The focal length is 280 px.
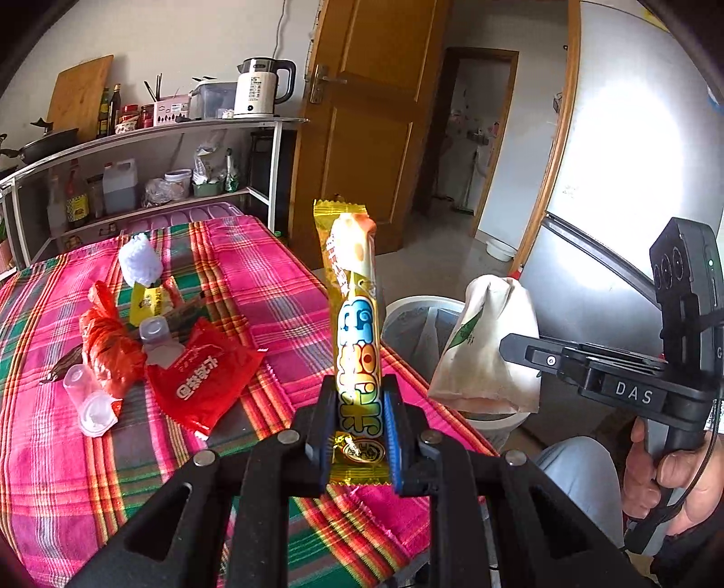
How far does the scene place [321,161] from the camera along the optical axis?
3.501 feet

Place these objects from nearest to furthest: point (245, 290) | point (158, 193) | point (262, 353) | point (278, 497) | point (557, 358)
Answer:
1. point (278, 497)
2. point (557, 358)
3. point (262, 353)
4. point (245, 290)
5. point (158, 193)

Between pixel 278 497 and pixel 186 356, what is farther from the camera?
pixel 186 356

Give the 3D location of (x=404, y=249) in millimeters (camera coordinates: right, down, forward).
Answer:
(316, -410, 1825)

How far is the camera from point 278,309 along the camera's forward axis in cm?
28.1

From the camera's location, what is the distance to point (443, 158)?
2.81 metres

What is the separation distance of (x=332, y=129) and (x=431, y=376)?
1054mm

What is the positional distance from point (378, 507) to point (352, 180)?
1.33 m

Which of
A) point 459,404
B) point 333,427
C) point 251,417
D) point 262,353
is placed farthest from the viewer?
point 262,353

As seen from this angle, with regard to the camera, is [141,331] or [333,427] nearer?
[333,427]

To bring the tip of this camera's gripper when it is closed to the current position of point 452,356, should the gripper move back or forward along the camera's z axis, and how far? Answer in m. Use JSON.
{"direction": "forward", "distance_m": 0.019}

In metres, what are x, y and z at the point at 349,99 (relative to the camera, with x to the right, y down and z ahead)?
(-0.035, -0.912, 0.945)

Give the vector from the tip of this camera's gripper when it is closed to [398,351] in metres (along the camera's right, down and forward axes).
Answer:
(0.067, 0.031, 0.316)

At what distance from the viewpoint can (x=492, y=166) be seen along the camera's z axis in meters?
2.07

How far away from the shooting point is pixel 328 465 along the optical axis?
7.5 cm

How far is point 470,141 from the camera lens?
116.65 inches

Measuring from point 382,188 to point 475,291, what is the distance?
138.9cm

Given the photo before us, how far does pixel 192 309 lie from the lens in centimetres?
21.8

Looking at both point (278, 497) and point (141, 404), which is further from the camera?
point (141, 404)

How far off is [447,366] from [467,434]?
8.6cm

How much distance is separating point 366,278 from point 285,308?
19.1cm

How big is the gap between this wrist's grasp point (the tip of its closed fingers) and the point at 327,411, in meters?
0.04

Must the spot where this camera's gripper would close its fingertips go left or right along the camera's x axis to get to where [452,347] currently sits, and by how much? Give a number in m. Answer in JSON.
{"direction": "right", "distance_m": 0.054}

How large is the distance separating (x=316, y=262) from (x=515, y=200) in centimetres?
186.8

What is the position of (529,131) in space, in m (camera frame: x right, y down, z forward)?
(1.460, -1.521, 1.657)

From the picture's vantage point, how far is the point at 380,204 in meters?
1.44

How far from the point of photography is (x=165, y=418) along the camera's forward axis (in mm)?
156
